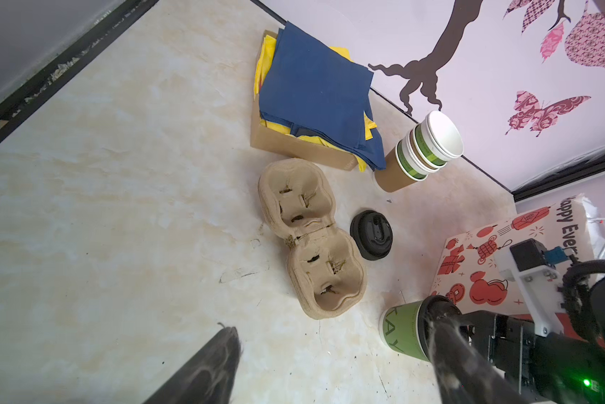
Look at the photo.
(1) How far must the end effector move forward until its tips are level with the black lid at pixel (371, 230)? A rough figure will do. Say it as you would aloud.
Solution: thirty-one centimetres
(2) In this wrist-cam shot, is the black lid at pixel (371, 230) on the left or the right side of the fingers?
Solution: right
